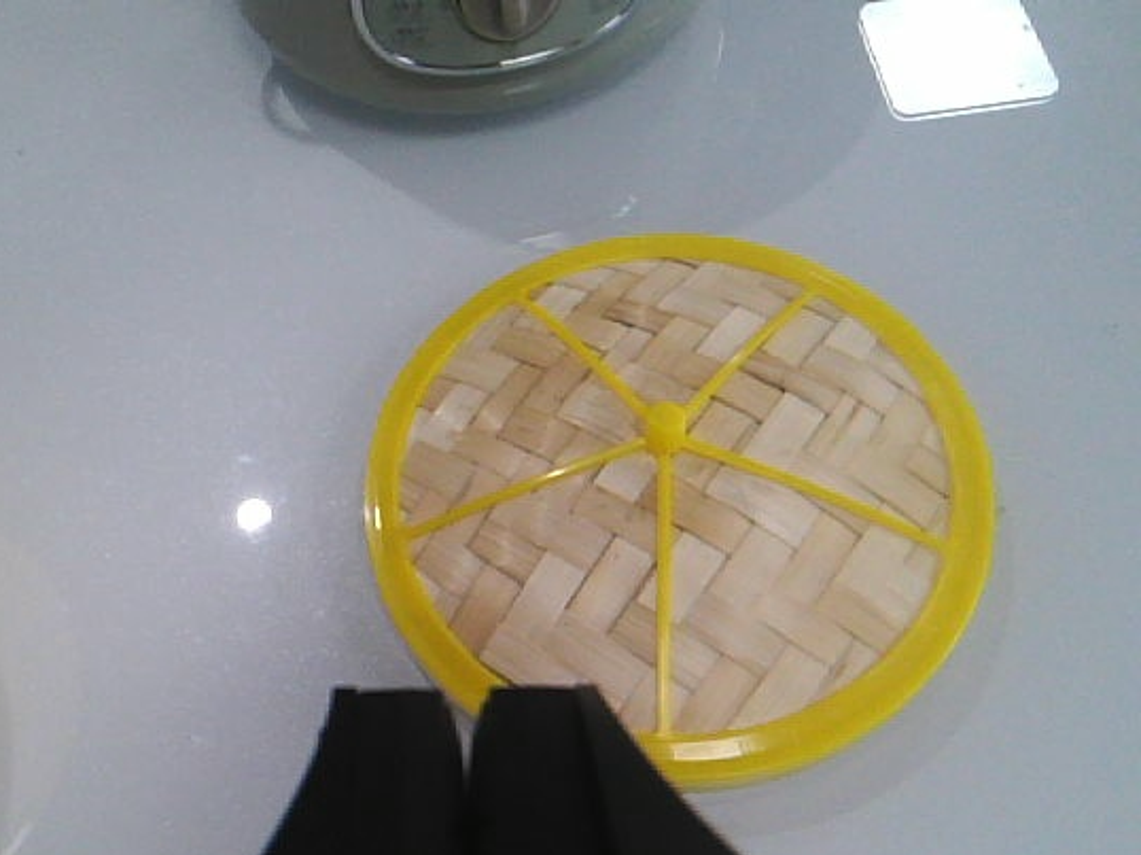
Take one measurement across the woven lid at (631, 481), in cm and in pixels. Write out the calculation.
Physical span: about 21.6 cm
Endpoints: (391, 395), (971, 604)
Span in pixels = sqrt((971 - 391)^2 + (604 - 395)^2) = 617 px
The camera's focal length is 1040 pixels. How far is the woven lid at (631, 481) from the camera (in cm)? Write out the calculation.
Depth = focal length * physical span / span in pixels = 1040 * 21.6 / 617 = 36.4 cm
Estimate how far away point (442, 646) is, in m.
0.355
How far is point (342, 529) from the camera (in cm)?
40.5
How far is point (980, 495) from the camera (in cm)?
36.0
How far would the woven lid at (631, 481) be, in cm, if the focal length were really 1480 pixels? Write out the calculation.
Depth = focal length * physical span / span in pixels = 1480 * 21.6 / 617 = 51.8 cm
